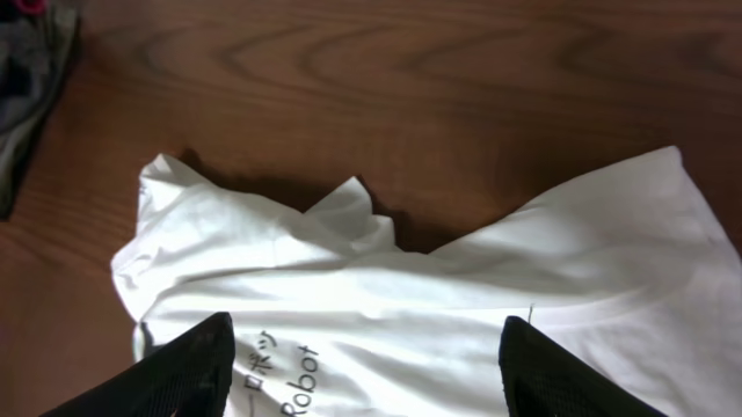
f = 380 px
* **end effector tip to the white T-shirt @ (463, 290) distance:** 6.5 inches
